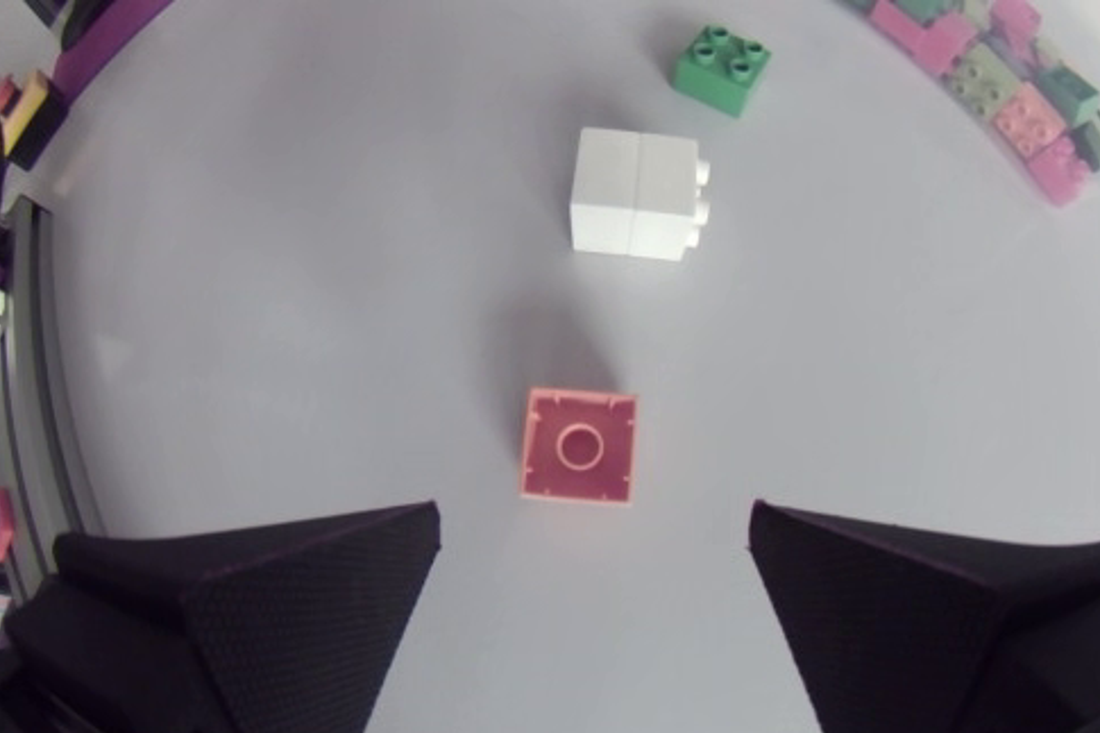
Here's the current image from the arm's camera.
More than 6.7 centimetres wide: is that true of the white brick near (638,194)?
nope
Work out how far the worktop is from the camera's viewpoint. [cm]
around 16.9 centimetres
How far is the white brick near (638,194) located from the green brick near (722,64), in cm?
around 8.5 centimetres
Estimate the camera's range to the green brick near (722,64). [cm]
around 17.7 centimetres
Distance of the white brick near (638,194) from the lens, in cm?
around 15.0 centimetres
